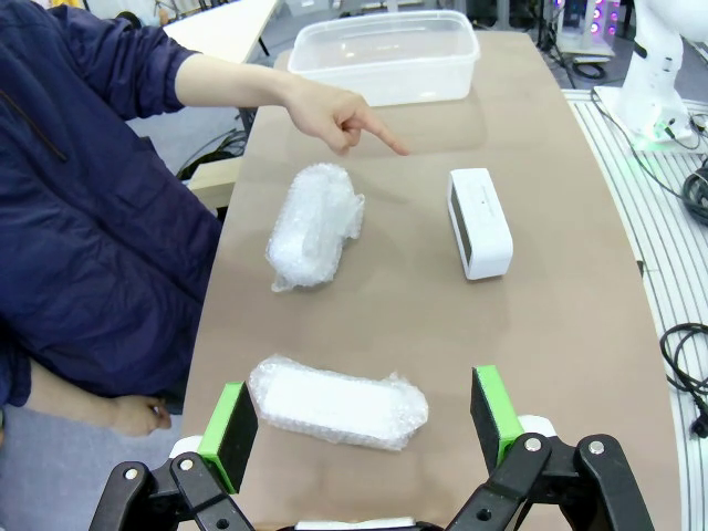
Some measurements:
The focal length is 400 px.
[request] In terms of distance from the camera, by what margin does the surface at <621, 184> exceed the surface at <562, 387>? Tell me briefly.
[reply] 28.3 cm.
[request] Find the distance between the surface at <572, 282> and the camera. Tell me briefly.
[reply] It's roughly 45.9 cm from the lens.
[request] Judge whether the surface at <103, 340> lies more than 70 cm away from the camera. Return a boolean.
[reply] false
